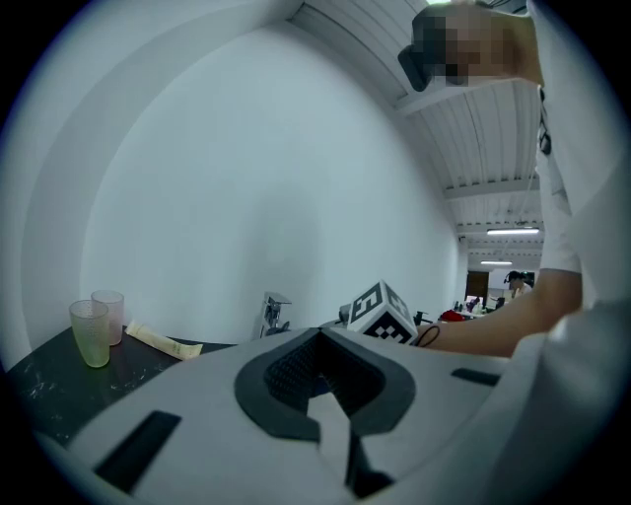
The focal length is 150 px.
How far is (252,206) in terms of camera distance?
403mm

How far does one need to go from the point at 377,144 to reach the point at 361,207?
20.56 inches

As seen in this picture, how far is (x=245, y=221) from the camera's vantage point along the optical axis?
0.392 metres

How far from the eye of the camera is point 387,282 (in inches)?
32.07

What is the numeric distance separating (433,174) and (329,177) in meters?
2.096

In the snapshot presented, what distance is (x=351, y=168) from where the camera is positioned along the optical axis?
63.9 cm

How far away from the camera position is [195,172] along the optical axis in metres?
0.307

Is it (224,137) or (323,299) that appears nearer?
(224,137)

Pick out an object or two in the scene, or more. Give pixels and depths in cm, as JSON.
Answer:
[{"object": "faucet", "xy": [273, 313], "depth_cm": 34.7}]

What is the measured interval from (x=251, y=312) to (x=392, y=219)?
0.879 meters

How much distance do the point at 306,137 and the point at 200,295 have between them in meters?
0.647

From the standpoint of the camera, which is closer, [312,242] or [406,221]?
[312,242]

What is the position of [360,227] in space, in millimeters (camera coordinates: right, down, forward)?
(200, -117, 664)

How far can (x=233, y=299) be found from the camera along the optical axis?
0.371m

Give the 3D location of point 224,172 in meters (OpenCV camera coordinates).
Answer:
(-0.261, -0.229, 0.352)

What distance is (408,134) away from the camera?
46.74 inches

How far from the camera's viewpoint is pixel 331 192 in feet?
1.864

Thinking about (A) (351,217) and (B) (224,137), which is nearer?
(B) (224,137)
